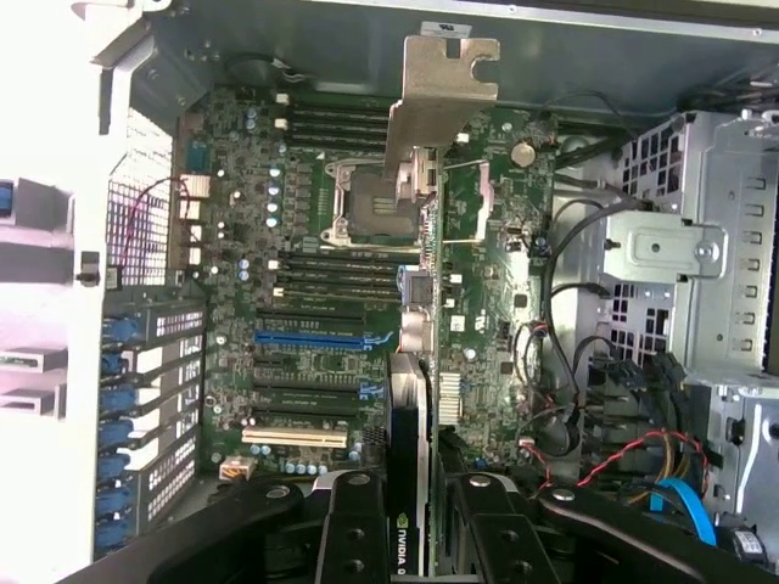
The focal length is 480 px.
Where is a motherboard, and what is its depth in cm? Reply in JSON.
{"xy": [307, 243], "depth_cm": 40.0}
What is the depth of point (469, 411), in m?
0.409
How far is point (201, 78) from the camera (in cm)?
33.7
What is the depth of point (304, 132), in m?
0.395
